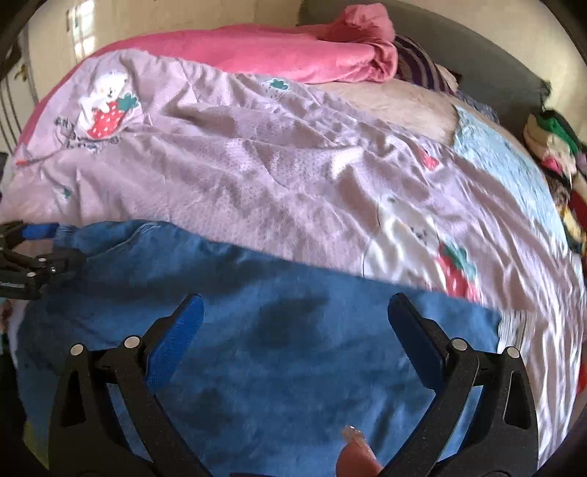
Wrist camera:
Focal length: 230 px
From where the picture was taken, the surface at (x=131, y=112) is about 12 in away.
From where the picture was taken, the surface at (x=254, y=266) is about 6 in away.
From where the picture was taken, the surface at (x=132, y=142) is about 10 in away.
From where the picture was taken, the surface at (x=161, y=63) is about 11 in away.
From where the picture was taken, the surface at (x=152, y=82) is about 11 in away.
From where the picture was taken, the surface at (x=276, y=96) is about 14 in away.
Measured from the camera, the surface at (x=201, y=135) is 10 in away.
